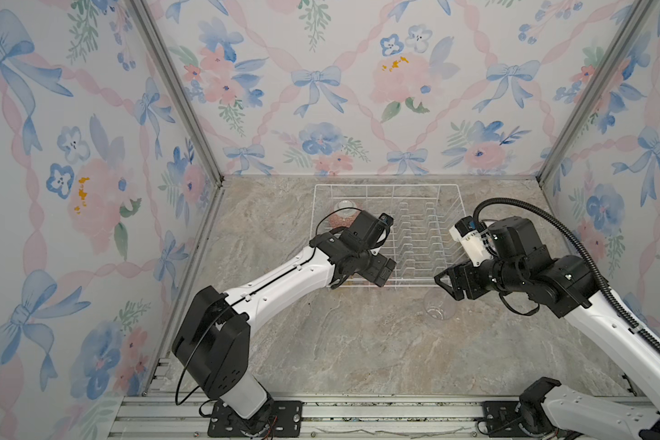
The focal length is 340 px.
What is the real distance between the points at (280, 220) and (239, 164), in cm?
29.2
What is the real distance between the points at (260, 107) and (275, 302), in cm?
74.1
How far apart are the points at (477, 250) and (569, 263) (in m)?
0.17
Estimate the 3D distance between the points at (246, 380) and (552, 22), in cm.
105.6
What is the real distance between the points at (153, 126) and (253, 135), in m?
0.30
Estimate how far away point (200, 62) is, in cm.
93.6
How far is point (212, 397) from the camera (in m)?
0.45
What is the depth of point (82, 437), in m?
0.67
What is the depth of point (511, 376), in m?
0.82
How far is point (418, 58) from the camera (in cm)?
93.9
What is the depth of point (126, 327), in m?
0.79
